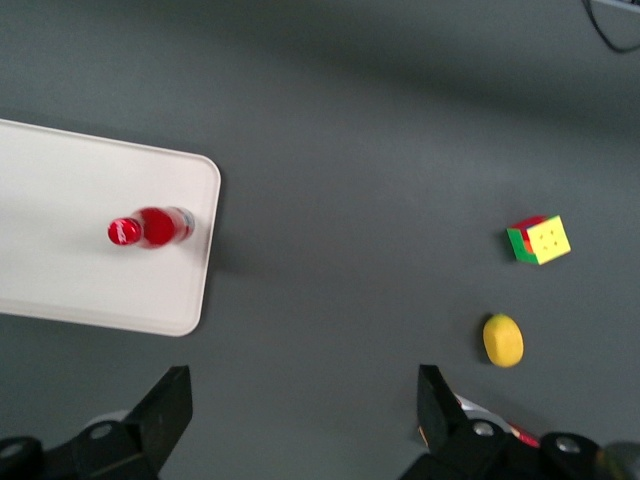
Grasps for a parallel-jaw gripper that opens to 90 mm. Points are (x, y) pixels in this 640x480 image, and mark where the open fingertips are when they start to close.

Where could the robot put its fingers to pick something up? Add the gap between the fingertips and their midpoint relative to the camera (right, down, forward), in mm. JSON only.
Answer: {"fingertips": [[524, 264], [549, 214]], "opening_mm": 87, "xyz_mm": [331, -2, 598]}

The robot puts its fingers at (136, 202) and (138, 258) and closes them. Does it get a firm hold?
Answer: Yes

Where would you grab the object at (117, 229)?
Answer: [[137, 207], [144, 252]]

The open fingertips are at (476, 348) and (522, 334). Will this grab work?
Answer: Yes

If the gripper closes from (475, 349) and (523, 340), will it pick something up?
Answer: Yes

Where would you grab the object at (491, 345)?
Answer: [[474, 344], [523, 336]]

